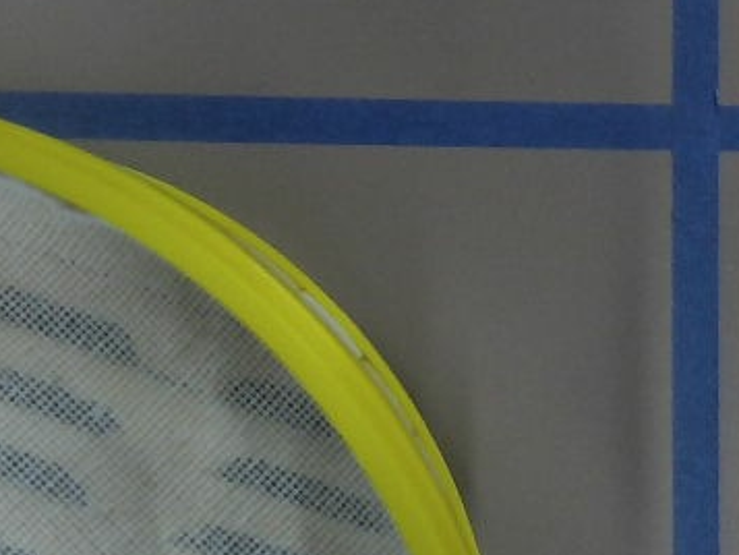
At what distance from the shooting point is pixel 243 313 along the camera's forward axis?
141 mm

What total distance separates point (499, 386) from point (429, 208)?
40 millimetres

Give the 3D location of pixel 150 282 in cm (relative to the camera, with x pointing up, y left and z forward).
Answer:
(-0.1, 3.9, 17.5)

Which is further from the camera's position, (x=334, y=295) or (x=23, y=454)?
(x=334, y=295)

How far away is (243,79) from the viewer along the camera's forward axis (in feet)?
0.662

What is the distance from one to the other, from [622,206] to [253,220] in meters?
0.077

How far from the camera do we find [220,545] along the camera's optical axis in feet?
0.571

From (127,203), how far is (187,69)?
0.066 metres

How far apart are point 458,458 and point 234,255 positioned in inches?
3.04

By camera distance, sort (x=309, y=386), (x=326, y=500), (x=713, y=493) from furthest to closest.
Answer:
(x=713, y=493)
(x=326, y=500)
(x=309, y=386)

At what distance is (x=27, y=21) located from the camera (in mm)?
204

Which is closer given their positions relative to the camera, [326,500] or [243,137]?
[326,500]

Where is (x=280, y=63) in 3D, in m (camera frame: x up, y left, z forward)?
(0.045, 0.018, 0.202)

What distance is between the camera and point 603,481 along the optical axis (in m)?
0.195

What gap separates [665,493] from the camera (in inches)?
7.66

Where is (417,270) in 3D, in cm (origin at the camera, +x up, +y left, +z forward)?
(0.1, -1.0, 19.9)

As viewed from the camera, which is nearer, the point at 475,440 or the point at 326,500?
the point at 326,500

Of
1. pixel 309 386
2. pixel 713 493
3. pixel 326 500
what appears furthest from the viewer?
pixel 713 493

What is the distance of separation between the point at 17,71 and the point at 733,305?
6.16 inches

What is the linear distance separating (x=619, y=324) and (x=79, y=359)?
0.349 feet

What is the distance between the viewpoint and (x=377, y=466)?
0.452 feet

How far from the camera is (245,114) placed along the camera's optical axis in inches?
7.92

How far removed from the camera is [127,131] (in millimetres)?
202
